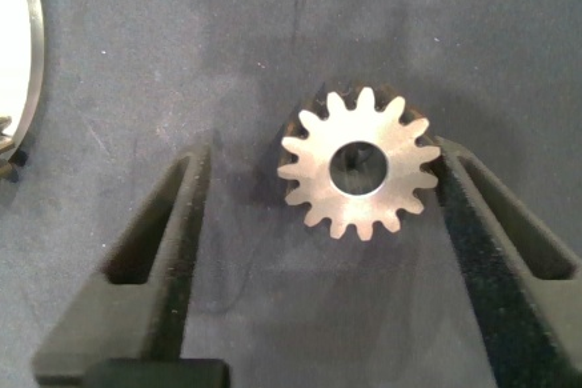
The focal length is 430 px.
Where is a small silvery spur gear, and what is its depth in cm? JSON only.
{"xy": [346, 162], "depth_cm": 12.4}
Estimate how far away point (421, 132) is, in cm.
10.7
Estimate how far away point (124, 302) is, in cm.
7.3
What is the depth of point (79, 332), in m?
0.068
